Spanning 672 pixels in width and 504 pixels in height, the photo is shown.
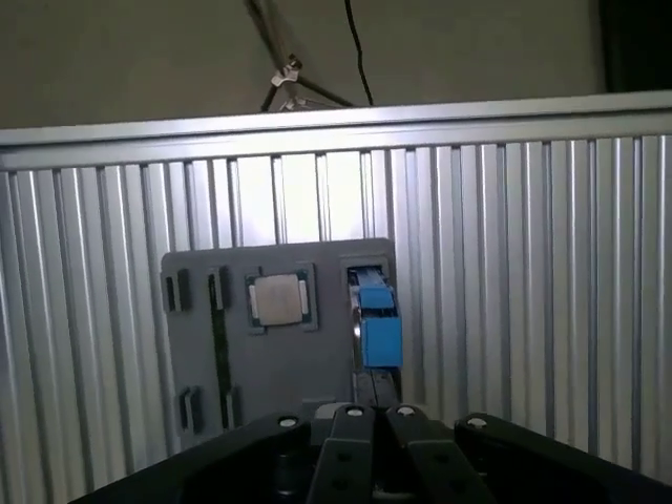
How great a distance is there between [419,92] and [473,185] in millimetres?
835

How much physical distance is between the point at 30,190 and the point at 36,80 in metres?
1.034

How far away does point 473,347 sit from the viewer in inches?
14.68

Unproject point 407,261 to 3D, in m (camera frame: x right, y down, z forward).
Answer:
(0.063, 0.004, 0.367)

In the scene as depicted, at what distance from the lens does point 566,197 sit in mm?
363

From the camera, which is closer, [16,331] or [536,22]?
[16,331]

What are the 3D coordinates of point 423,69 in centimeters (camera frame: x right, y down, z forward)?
(23.1, -49.9, 110.1)

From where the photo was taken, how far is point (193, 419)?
357 millimetres

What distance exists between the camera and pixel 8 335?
14.84 inches

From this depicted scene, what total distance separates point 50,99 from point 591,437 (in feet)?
4.601

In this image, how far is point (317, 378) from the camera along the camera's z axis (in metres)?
0.370

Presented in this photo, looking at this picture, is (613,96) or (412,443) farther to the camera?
(613,96)

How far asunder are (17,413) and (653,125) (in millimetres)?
632

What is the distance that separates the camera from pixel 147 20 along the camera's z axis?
1.107 m

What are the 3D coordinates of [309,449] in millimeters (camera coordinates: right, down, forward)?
(-7, 49, 106)

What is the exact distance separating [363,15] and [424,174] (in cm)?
93.3

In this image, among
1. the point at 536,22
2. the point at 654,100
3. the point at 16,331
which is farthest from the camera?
the point at 536,22

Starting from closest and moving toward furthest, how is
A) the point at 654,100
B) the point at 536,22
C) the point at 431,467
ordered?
the point at 431,467
the point at 654,100
the point at 536,22

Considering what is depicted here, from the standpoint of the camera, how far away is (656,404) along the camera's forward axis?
0.377 metres

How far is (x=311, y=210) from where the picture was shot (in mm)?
365

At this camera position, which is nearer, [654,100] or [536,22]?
[654,100]

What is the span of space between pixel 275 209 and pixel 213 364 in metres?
0.148

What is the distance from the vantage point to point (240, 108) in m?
1.108
